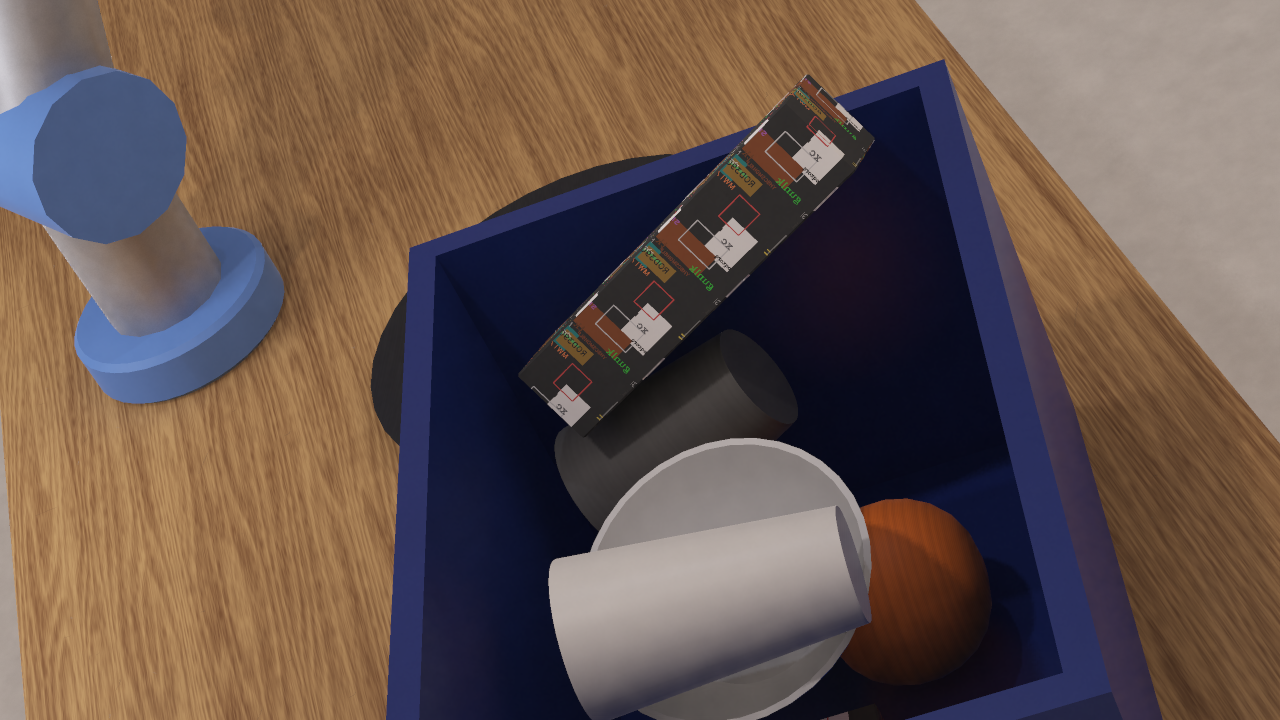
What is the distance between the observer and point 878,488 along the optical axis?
1210 millimetres

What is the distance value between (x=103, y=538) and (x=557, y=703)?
0.464m

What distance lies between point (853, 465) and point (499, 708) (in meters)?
0.287

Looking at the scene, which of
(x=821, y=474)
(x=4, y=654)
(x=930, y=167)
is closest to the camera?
(x=821, y=474)

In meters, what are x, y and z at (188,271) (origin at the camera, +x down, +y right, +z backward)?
(-0.055, -0.280, -1.502)

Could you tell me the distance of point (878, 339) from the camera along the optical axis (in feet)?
3.786

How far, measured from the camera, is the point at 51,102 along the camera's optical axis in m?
1.394

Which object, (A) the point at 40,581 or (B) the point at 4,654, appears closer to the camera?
(A) the point at 40,581

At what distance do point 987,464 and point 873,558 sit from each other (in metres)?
0.155

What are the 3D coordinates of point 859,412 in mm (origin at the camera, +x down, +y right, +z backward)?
(26, 107, -1182)

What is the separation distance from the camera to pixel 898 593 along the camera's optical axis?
1.052m

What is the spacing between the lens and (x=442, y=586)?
96.6 cm

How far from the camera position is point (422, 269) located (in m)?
1.107

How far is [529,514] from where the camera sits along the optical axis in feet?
3.683

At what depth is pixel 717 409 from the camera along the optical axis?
1.082m

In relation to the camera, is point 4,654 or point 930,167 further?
point 4,654

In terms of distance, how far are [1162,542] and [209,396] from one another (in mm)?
640
